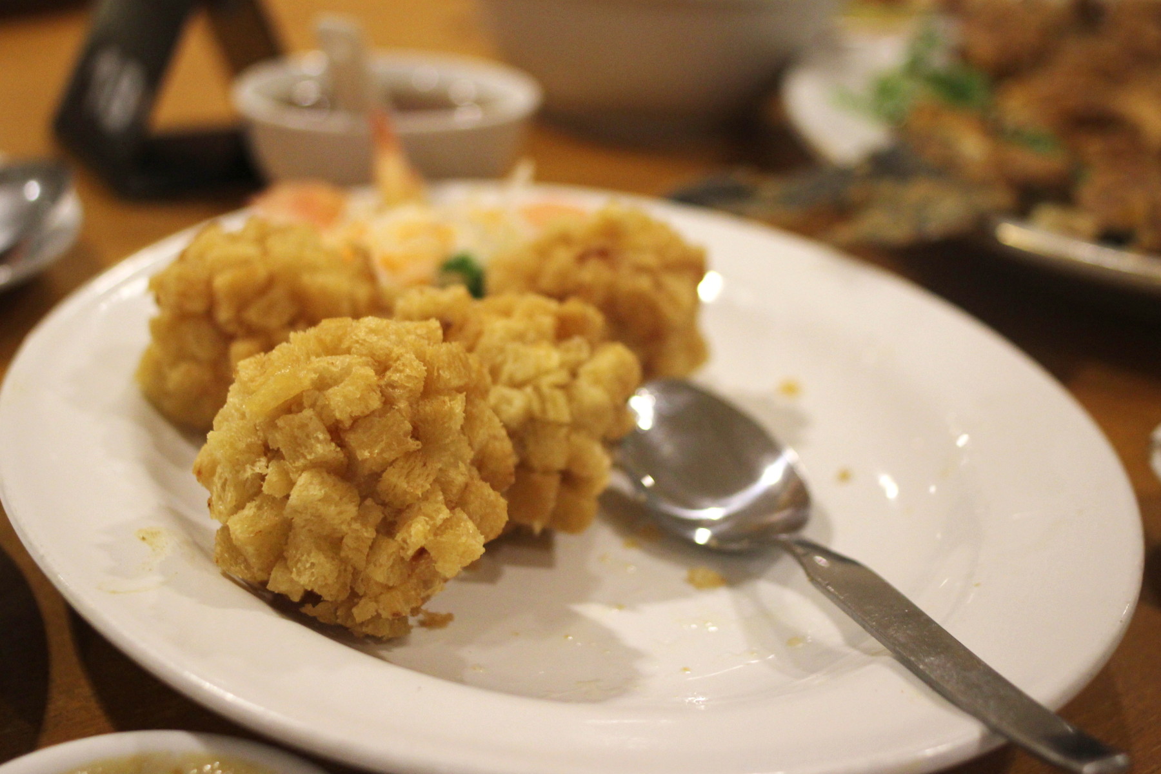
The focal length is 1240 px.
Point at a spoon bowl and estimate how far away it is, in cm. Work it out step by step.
Position in the image: (715, 479)
Endpoints: (629, 405), (796, 531)
Apparent span = √((796 − 629)² + (531 − 405)²) = 209 px
True span ≈ 4.2 cm
Depth = focal length × true span ÷ apparent span = 1240 × 4.2 ÷ 209 = 24.9 cm
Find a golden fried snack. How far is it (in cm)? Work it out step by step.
Position in the image: (357, 470)
Endpoints: (266, 586), (458, 345)
Apparent span = √((458 − 266)² + (586 − 345)²) = 308 px
True span ≈ 5.1 cm
Depth = focal length × true span ÷ apparent span = 1240 × 5.1 ÷ 308 = 20.5 cm
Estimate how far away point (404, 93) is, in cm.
37.9
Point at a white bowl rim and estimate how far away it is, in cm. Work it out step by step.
Position in the image: (382, 60)
Endpoints: (231, 95), (540, 91)
Apparent span = √((540 − 231)² + (95 − 91)²) = 309 px
True span ≈ 9.1 cm
Depth = focal length × true span ÷ apparent span = 1240 × 9.1 ÷ 309 = 36.5 cm
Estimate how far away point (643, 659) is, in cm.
22.0
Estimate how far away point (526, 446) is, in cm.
22.8
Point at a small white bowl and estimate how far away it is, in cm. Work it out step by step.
Position in the image: (418, 130)
Endpoints: (246, 121), (534, 111)
Apparent span = √((534 − 246)² + (121 − 111)²) = 288 px
True span ≈ 8.2 cm
Depth = focal length × true span ÷ apparent span = 1240 × 8.2 ÷ 288 = 35.3 cm
